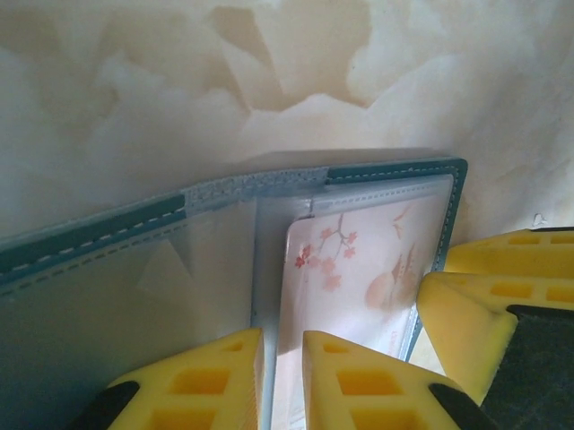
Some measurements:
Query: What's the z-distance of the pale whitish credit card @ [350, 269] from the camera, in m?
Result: It's 0.098 m away.
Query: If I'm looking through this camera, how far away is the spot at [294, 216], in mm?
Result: Maybe 84 mm.
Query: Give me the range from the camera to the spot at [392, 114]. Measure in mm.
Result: 99 mm, roughly.
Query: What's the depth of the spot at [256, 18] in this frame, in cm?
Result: I'd say 7.1 cm.
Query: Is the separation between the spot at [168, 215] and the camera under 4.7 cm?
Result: No.
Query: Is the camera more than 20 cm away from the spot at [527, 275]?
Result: No.
